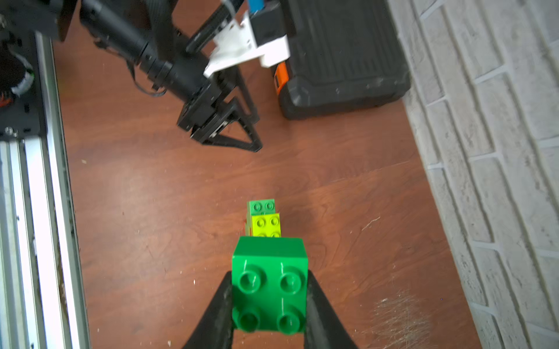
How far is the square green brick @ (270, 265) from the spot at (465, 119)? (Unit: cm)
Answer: 51.2 centimetres
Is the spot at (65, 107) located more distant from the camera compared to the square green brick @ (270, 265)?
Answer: yes
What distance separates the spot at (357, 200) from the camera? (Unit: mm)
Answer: 426 millimetres
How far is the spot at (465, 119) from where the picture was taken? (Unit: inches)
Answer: 15.3 inches
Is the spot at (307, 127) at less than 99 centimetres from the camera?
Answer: yes
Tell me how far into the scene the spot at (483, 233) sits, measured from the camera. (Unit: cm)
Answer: 39.9 centimetres
